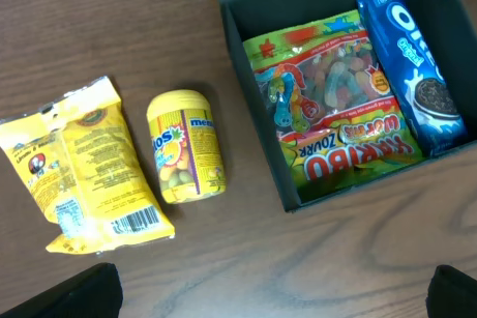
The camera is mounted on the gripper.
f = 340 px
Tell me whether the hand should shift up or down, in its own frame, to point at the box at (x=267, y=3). up
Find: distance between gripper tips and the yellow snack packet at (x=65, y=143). 27.6 centimetres
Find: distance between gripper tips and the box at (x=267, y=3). 25.9 centimetres
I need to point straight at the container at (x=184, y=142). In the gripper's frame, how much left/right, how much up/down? 7.1 centimetres left and 3.4 centimetres down
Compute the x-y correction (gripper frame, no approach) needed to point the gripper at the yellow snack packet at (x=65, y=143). 18.3 centimetres left and 4.2 centimetres down
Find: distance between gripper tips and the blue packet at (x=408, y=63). 28.6 centimetres
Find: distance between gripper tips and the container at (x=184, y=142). 20.1 centimetres
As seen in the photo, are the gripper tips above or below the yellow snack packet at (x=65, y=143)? below
